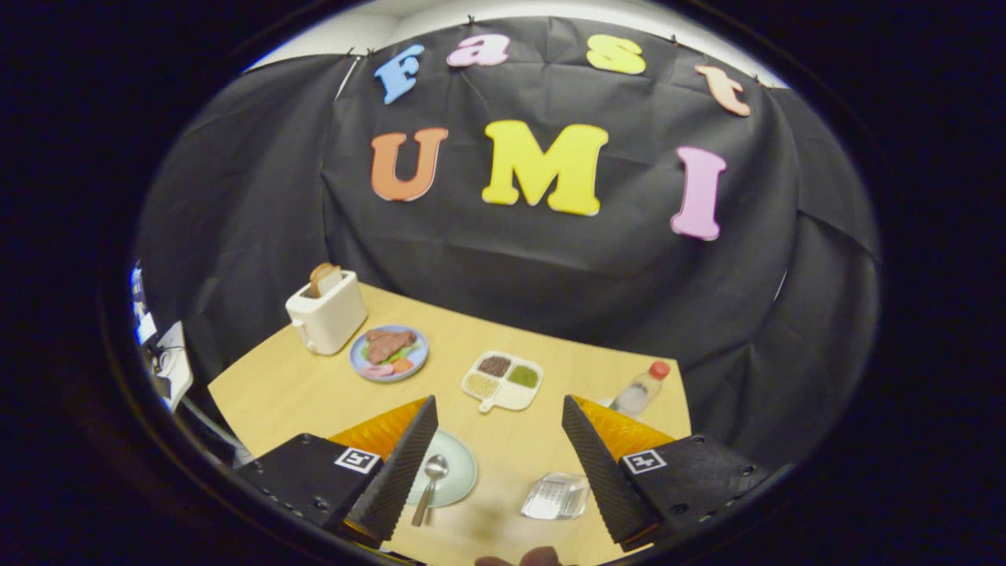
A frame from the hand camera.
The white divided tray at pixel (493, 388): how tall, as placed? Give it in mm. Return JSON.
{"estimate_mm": 15}
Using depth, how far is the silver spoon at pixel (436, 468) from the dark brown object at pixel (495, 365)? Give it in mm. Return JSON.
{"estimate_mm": 316}
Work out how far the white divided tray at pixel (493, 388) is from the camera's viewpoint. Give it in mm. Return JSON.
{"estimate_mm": 499}
